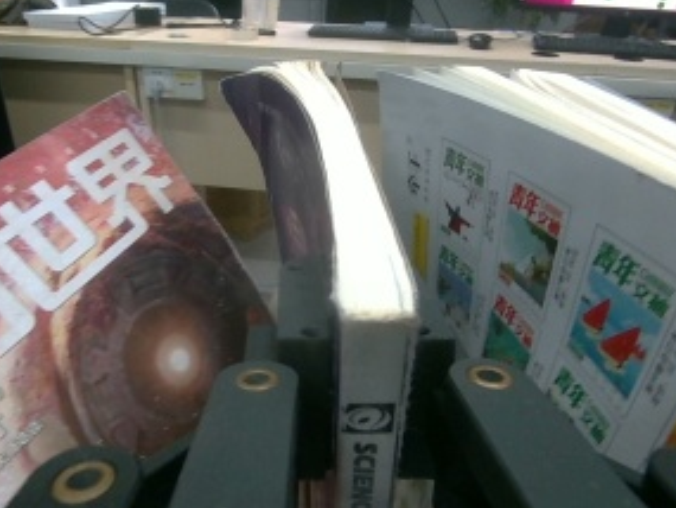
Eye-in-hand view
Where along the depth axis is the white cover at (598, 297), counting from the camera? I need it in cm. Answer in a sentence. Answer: The white cover at (598, 297) is at a depth of 12.2 cm.
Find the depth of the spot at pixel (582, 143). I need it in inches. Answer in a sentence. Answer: Seen from the camera, the spot at pixel (582, 143) lies at a depth of 4.8 in.
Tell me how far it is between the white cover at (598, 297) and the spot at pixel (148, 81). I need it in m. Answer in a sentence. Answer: The segment joining the white cover at (598, 297) and the spot at pixel (148, 81) has a length of 1.510 m.
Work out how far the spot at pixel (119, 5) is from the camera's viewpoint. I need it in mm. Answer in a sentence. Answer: The spot at pixel (119, 5) lies at roughly 1685 mm from the camera.
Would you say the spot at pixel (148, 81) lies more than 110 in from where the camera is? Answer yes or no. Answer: no
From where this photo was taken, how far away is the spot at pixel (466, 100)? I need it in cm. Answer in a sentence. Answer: The estimated depth of the spot at pixel (466, 100) from the camera is 16.0 cm.
